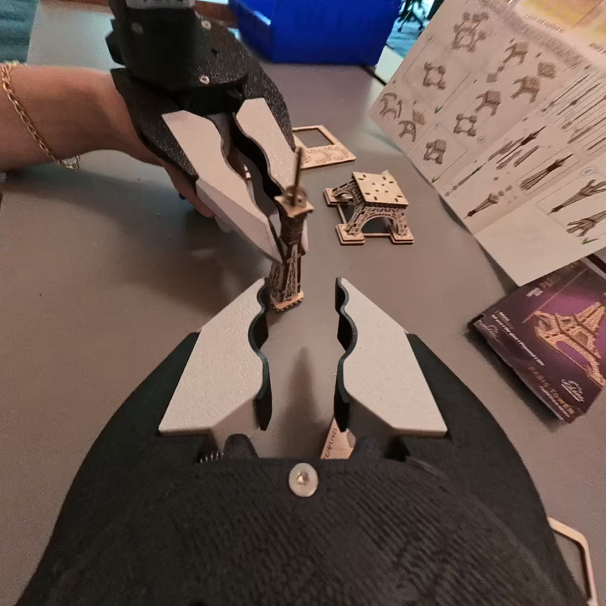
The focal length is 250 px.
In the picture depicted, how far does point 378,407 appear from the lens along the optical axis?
0.067 meters

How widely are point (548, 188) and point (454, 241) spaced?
0.098 m

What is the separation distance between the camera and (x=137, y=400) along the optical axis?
69mm

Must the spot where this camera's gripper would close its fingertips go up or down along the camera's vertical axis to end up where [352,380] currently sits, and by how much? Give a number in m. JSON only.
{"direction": "down", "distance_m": 0.037}

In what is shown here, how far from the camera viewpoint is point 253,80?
165 mm

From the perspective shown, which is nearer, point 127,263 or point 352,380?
point 352,380

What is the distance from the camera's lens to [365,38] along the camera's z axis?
528 millimetres

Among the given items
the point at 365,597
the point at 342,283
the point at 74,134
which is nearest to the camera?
the point at 365,597

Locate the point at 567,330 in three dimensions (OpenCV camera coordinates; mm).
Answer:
(231, 24, 222)

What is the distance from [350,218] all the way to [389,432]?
256 mm

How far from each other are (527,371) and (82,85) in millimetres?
393

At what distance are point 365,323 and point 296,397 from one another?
0.098 m

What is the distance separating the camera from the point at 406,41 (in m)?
3.676

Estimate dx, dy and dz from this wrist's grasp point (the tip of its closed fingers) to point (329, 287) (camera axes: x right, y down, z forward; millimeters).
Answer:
(24, 0, 74)

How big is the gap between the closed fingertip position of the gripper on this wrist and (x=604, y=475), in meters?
0.254

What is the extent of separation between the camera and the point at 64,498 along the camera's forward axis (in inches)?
5.02

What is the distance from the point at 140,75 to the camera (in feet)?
0.451

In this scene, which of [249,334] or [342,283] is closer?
[249,334]

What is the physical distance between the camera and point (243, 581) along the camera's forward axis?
3.8cm

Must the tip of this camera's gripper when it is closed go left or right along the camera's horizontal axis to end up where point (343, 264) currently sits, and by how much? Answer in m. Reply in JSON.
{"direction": "right", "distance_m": 0.039}

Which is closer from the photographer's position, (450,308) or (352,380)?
(352,380)

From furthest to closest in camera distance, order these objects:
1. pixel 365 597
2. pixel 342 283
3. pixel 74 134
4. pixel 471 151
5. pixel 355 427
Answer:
pixel 471 151 → pixel 74 134 → pixel 342 283 → pixel 355 427 → pixel 365 597

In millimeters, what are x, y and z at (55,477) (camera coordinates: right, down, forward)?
(-128, 90, 131)

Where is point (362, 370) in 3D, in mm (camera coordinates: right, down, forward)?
(18, 21, 78)

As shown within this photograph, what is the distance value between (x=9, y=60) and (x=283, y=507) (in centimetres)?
299.7

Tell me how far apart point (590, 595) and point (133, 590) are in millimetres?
244

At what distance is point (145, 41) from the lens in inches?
5.60
